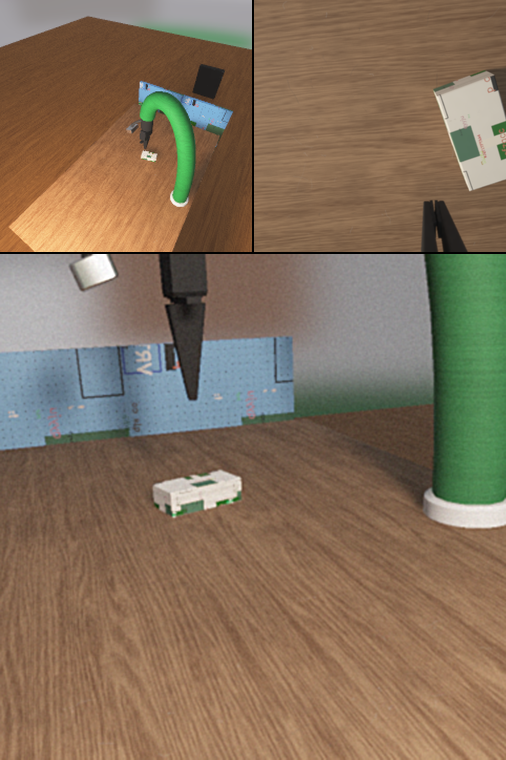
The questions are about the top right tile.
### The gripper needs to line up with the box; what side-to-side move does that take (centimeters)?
4.4 cm right, approximately.

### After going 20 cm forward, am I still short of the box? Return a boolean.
False

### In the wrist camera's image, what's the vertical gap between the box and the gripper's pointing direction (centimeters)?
Nudge it 0.4 cm up.

